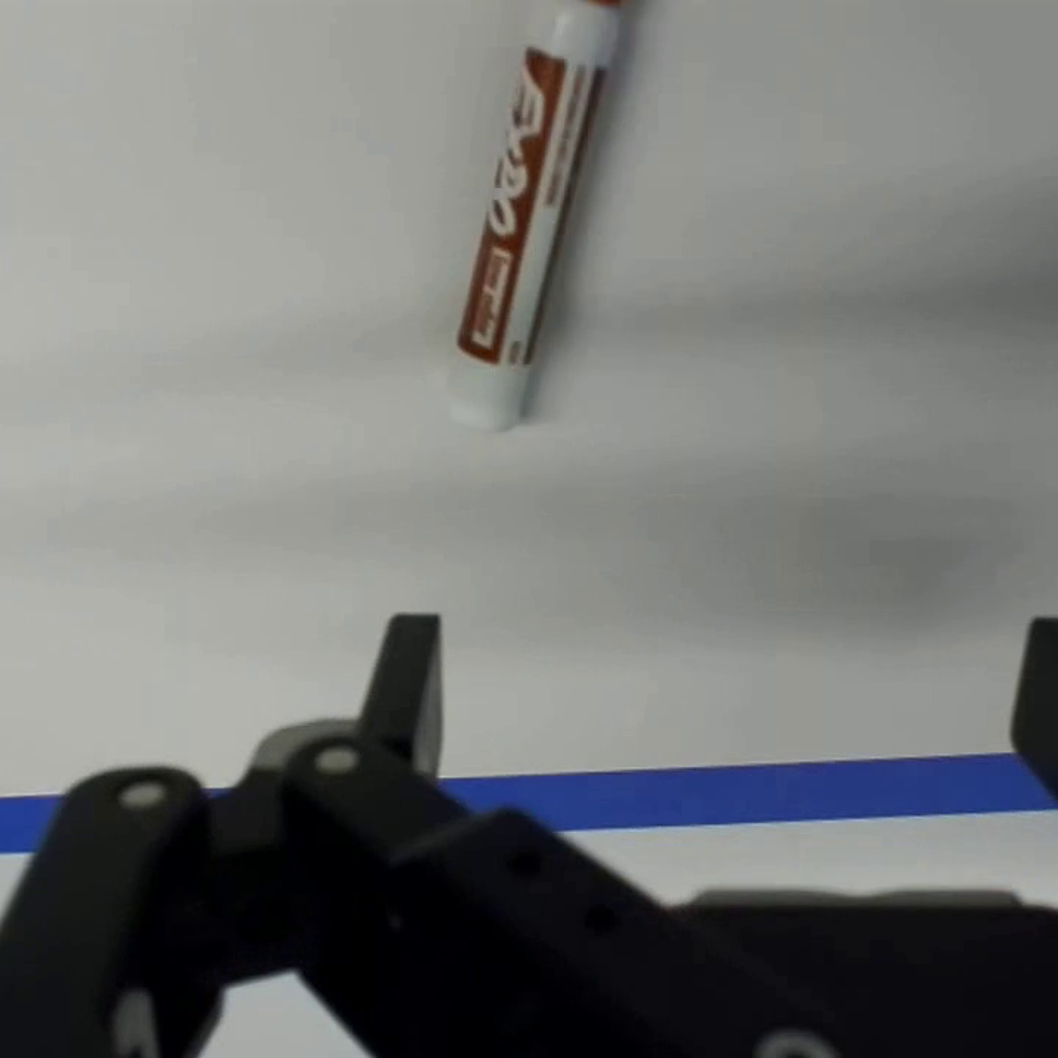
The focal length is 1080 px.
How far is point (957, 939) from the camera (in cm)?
9.1
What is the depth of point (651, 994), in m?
0.075
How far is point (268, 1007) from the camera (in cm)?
35.7
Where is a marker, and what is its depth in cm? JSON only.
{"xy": [547, 163], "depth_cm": 22.2}
